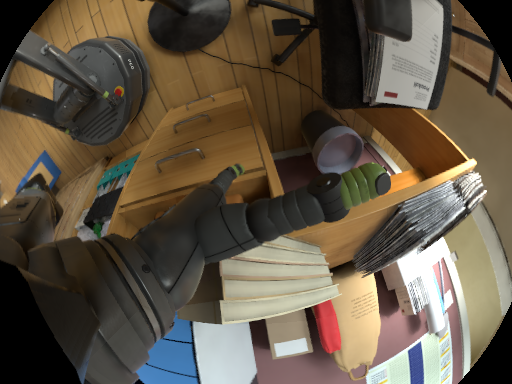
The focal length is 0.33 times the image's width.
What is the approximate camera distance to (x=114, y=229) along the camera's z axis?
29.3 centimetres

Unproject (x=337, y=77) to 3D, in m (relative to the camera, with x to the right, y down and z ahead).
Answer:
(0.147, -0.206, 0.228)

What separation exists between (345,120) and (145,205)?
45.34 inches

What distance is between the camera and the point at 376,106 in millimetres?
274

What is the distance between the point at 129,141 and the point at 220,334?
109.9 centimetres

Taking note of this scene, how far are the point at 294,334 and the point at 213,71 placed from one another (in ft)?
3.606

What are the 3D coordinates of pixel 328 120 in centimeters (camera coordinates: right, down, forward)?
(37.4, -36.8, 75.6)

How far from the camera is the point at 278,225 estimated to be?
0.075m

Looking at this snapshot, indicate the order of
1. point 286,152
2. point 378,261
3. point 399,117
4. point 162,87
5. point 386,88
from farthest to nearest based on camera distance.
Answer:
point 286,152, point 162,87, point 399,117, point 378,261, point 386,88

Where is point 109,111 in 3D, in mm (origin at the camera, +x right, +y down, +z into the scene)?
(-603, -332, 446)

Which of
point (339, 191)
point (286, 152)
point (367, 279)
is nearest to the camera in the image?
point (339, 191)

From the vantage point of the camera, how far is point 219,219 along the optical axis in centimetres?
8.2

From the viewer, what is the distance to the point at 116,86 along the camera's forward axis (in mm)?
386

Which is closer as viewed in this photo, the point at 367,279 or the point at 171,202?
the point at 171,202

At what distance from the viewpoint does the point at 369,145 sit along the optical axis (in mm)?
993

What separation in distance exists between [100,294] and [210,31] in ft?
2.800

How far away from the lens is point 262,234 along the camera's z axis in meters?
0.077

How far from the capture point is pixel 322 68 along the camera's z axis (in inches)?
9.57

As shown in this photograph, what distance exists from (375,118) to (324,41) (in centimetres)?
68.6

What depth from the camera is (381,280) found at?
495 millimetres

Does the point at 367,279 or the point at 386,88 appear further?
the point at 367,279

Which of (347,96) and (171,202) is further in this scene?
(171,202)

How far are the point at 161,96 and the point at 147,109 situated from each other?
0.115 m
